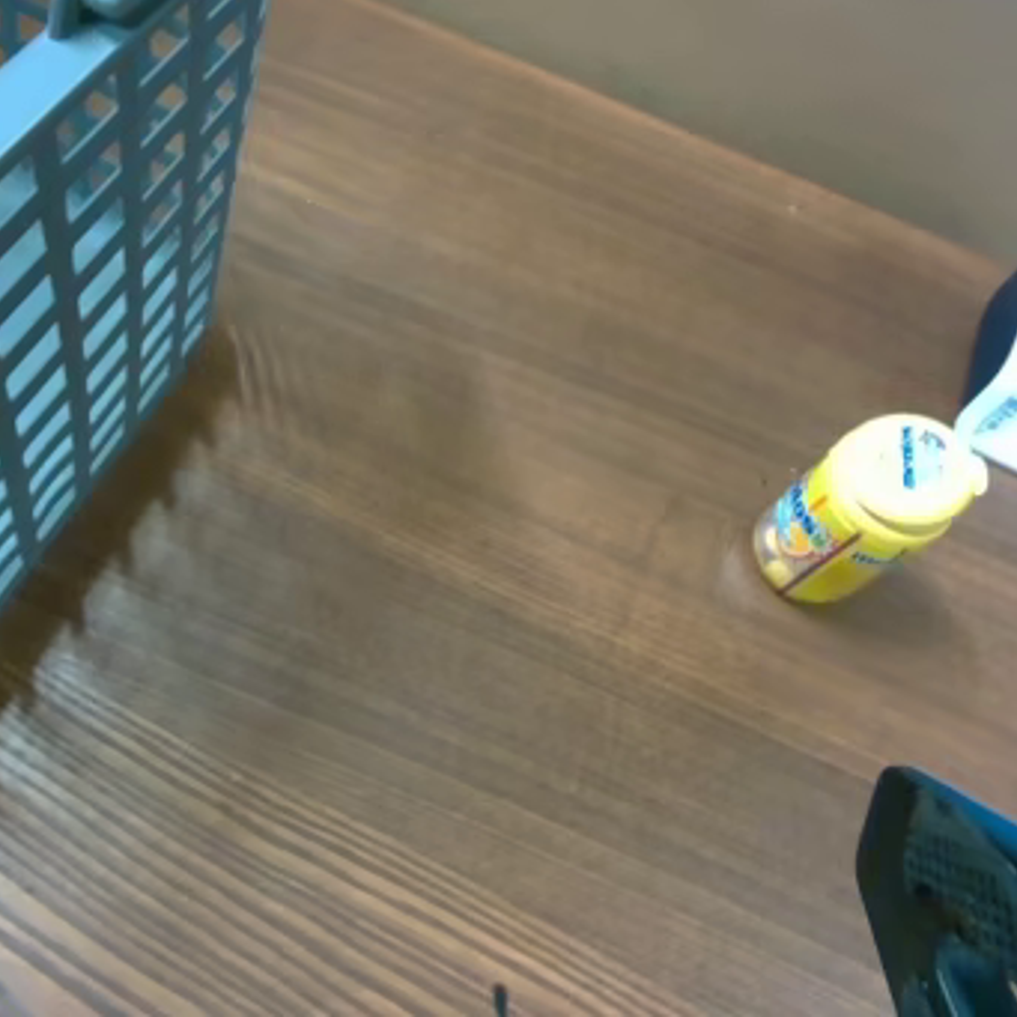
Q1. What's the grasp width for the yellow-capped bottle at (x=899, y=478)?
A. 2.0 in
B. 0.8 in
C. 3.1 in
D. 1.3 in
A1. A

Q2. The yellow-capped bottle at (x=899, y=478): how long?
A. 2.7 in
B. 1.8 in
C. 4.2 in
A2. C

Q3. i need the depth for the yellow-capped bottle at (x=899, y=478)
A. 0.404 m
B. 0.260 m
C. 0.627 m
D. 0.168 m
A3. A

